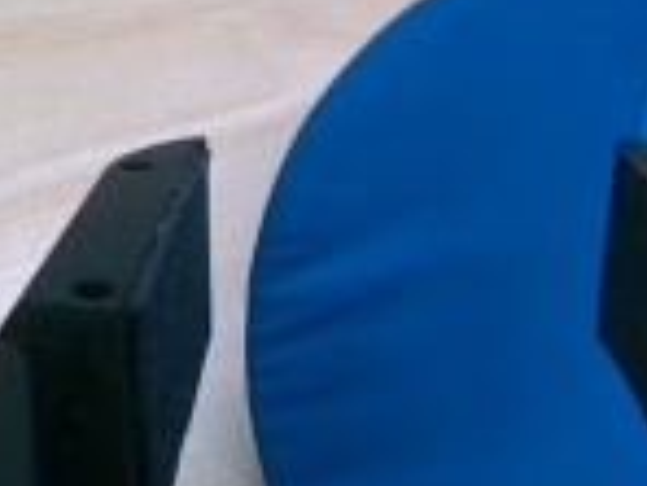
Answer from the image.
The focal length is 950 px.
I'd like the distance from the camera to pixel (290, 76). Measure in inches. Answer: Roughly 8 inches
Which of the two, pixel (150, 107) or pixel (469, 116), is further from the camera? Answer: Pixel (150, 107)
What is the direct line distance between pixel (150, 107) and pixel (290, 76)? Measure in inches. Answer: Roughly 1 inch
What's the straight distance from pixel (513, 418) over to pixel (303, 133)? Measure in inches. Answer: Roughly 2 inches
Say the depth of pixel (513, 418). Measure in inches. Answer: Roughly 6 inches
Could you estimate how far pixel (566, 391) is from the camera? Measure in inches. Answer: Roughly 6 inches
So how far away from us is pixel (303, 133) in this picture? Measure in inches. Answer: Roughly 6 inches
